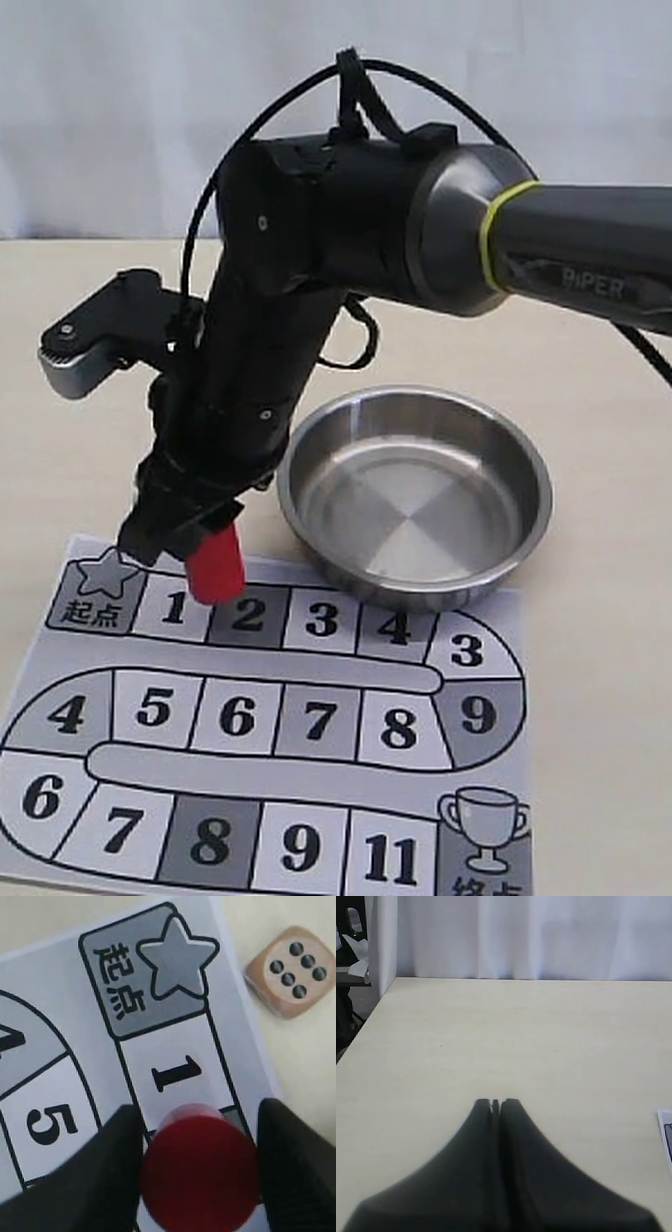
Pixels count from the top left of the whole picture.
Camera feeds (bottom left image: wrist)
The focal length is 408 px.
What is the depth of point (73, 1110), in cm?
20.0
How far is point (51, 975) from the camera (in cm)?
19.7
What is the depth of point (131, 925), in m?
0.19
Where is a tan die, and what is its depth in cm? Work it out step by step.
Position in the image: (292, 971)
Edge pixels: (268, 944), (317, 1000)
Apparent span = sqrt((317 - 268)^2 + (1000 - 944)^2) = 74 px
Real span ≈ 2.9 cm
Depth = focal length * real span / apparent span = 408 * 2.9 / 74 = 16.0 cm
